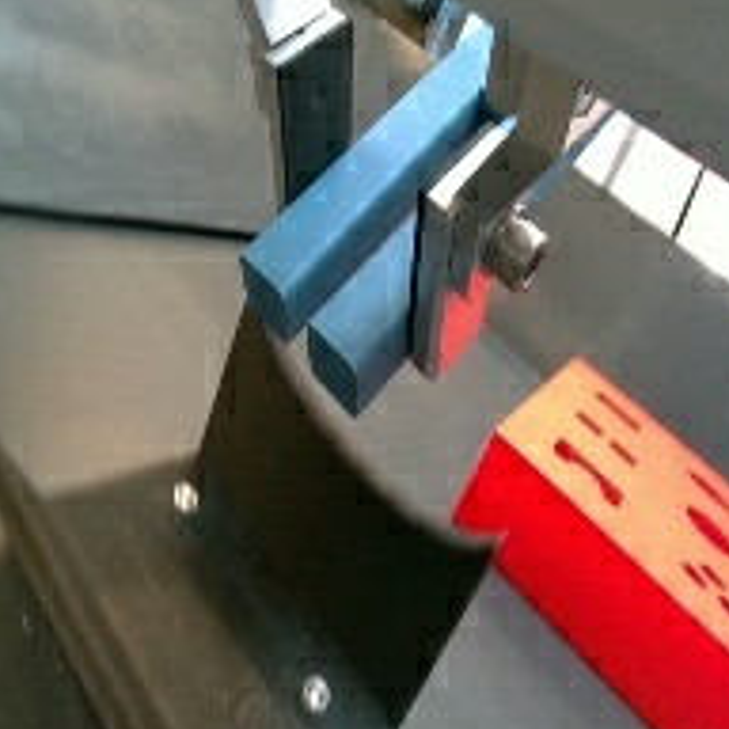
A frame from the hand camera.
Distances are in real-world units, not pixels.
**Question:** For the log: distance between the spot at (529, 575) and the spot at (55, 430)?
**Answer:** about 237 mm

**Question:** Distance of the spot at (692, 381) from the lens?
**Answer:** about 536 mm

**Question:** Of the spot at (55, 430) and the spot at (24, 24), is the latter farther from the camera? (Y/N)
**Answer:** Y

